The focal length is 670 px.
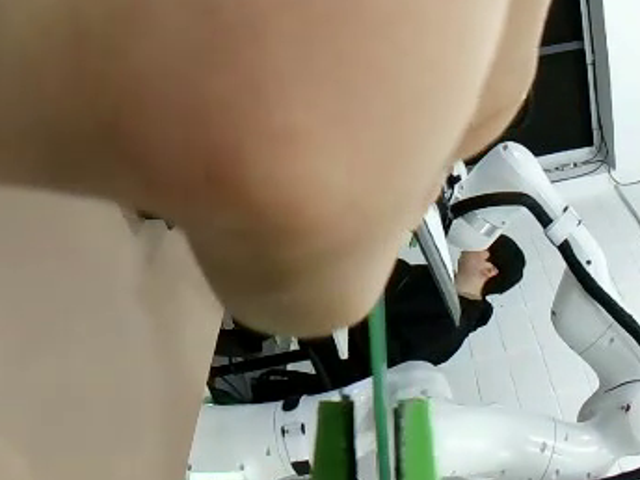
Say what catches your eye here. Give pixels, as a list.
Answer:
- PCB (380,425)

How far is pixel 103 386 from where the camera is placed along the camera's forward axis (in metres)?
0.519

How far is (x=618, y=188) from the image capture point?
190.30 inches

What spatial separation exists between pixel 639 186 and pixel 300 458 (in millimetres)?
4583

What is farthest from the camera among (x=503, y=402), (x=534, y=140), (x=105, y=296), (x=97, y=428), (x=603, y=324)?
(x=534, y=140)

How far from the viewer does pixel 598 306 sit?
906 millimetres

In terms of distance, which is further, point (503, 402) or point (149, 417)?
point (503, 402)

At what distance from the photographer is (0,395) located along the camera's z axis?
39.0cm

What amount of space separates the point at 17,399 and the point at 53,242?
13.4cm

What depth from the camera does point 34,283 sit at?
0.456 metres

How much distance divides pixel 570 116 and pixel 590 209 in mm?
763

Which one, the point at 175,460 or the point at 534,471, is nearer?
the point at 175,460

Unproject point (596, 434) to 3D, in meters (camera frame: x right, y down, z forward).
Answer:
(0.375, 0.267, 0.843)

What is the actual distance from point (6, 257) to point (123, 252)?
0.185 m

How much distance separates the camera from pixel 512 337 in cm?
398.3

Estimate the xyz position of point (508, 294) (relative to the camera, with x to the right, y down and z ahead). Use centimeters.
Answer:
(123.4, 35.9, 429.3)

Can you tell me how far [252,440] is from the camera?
0.931 m

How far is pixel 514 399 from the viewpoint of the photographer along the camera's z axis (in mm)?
3593
